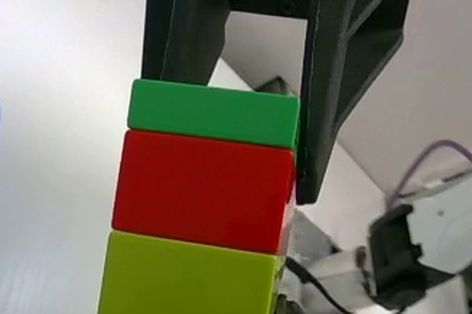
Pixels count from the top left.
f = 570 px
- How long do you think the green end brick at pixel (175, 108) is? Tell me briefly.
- Maybe 1.3 in.
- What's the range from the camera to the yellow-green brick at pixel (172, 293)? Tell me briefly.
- 4.1 in.
